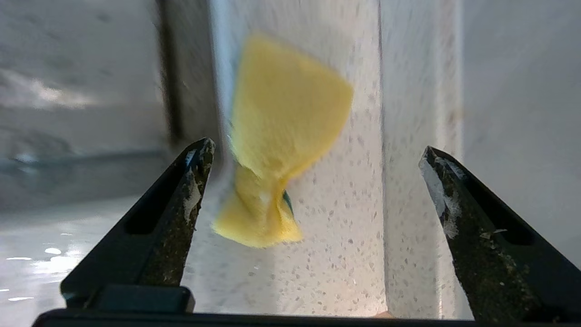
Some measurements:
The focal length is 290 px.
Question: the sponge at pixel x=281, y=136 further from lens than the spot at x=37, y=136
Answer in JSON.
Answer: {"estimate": false}

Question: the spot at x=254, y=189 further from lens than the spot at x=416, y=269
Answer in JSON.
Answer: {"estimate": false}

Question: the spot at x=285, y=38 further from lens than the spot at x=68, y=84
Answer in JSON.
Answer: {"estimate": false}

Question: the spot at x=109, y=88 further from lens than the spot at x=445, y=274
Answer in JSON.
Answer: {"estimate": true}

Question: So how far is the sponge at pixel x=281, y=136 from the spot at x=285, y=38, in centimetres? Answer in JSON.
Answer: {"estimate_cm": 5.5}

